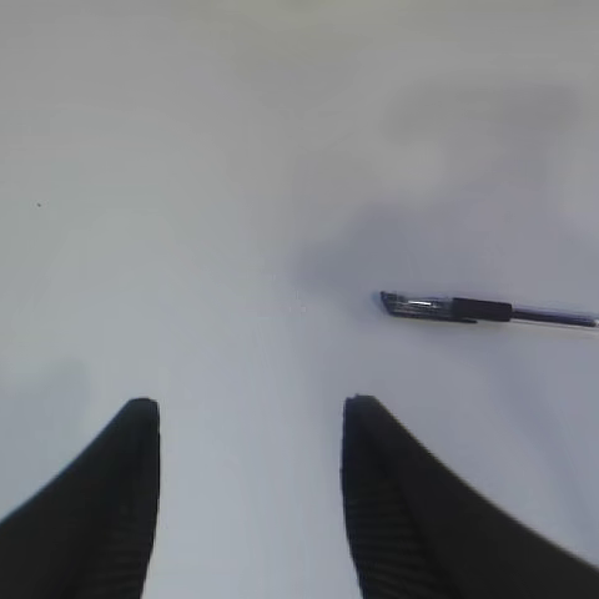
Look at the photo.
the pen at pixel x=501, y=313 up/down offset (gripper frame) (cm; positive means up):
-6
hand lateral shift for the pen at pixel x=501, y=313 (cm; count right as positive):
14
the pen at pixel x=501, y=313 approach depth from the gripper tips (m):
0.20
